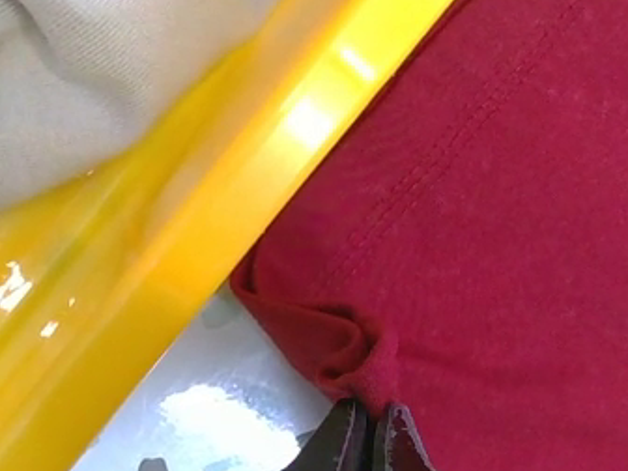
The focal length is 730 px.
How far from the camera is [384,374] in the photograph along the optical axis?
163 mm

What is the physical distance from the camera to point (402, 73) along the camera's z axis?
0.610ft

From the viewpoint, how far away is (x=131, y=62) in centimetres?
13.6

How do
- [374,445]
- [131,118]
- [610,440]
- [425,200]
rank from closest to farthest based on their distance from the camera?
[374,445] < [131,118] < [425,200] < [610,440]

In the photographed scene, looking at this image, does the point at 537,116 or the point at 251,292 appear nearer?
the point at 251,292

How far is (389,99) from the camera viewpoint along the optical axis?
185mm

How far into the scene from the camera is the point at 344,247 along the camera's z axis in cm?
18.8

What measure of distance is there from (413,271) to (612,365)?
76 mm

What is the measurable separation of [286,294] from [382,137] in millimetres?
46

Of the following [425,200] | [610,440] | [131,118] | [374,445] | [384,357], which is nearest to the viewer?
[374,445]

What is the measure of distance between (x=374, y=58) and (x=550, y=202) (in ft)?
0.37

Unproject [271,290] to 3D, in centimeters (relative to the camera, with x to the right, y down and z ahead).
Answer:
(-1.0, 1.4, 18.2)

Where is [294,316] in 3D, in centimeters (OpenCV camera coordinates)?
(-0.4, 1.9, 17.4)

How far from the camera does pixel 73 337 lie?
0.354 ft

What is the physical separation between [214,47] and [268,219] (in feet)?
0.17

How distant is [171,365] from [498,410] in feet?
0.31

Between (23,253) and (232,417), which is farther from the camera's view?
(232,417)

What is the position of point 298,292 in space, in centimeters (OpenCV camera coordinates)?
(-0.4, 1.5, 18.7)

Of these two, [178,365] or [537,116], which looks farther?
[537,116]

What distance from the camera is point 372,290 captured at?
192mm

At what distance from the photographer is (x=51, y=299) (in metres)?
0.16

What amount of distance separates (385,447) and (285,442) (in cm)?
8.0

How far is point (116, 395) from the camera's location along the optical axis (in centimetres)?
10.9
